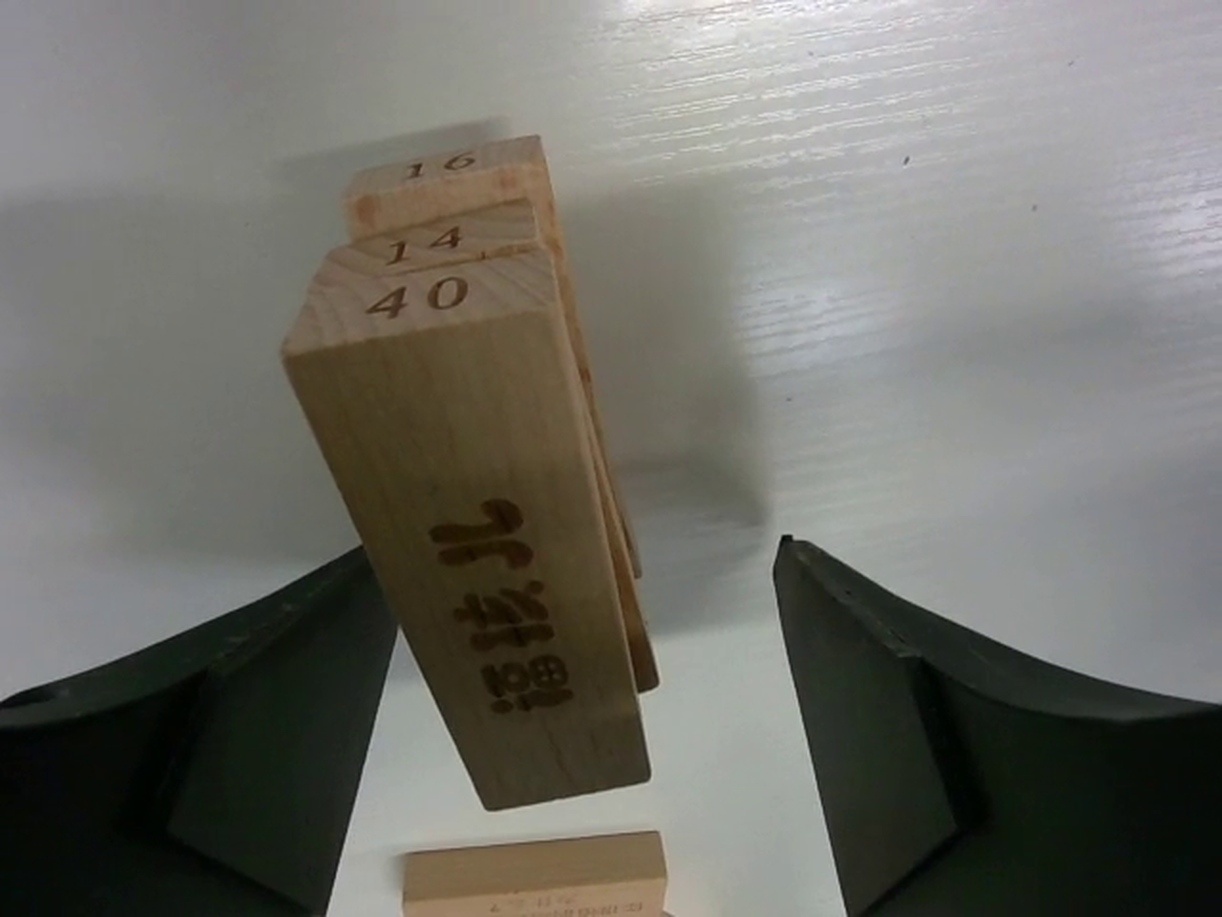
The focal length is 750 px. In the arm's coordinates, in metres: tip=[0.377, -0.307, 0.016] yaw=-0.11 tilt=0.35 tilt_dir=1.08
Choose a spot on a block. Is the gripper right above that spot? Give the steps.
Block: pixel (583, 877)
Going straight down, the gripper lands at: (584, 552)
Gap right in the picture ≈ -0.004 m
Gap up in the picture ≈ -0.118 m
Picture right, in the arm's axes = (cos(yaw), sin(yaw)) = (cos(-0.11), sin(-0.11)) = (0.994, -0.110)
Picture up, in the arm's axes = (-sin(yaw), cos(yaw)) = (0.110, 0.994)
Move = gap right × picture right + gap up × picture up = -0.004 × (0.994, -0.110) + (-0.118) × (0.110, 0.994) = (-0.017, -0.117) m
Target = tip + move = (0.377, -0.307) + (-0.017, -0.117) = (0.360, -0.424) m
Distance to move = √((-0.017)² + (-0.117)²) = 0.118 m
Lined up (within 0.02 m)? 0.118 ≥ 0.02, so no
